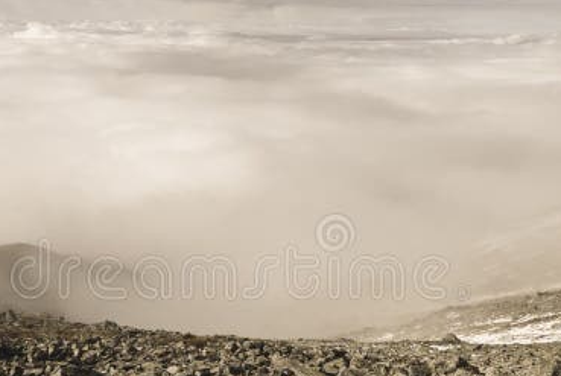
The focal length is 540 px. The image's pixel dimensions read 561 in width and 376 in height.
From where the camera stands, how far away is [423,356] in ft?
86.2

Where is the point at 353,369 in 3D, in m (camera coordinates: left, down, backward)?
(-2.84, 7.32, -21.01)

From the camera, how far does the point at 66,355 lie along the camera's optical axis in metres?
23.6

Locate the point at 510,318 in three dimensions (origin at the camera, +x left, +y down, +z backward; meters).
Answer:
(-27.14, 16.13, -65.33)

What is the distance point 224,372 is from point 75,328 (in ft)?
80.8

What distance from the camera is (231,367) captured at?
2133 cm

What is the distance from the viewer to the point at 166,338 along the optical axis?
32.0 meters

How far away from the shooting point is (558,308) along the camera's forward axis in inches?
2542

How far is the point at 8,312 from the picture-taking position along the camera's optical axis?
4696 centimetres

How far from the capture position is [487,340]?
171ft

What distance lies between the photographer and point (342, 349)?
95.7ft

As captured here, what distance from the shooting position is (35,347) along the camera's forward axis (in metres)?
23.2

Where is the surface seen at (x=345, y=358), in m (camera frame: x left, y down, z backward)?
(-2.92, 7.93, -24.20)
